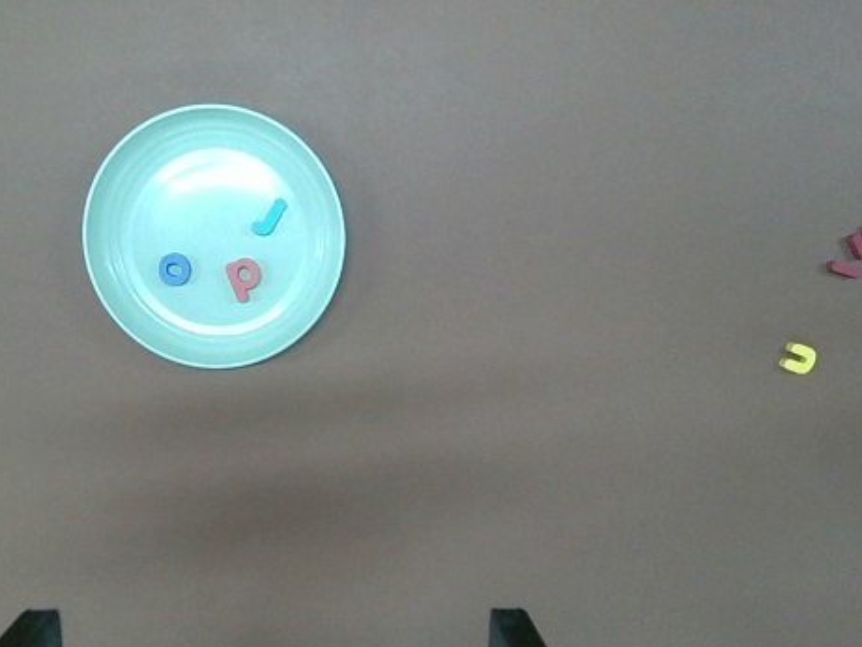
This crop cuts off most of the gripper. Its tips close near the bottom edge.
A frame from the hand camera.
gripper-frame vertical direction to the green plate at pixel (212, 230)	up
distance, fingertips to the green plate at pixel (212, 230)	43.6 cm
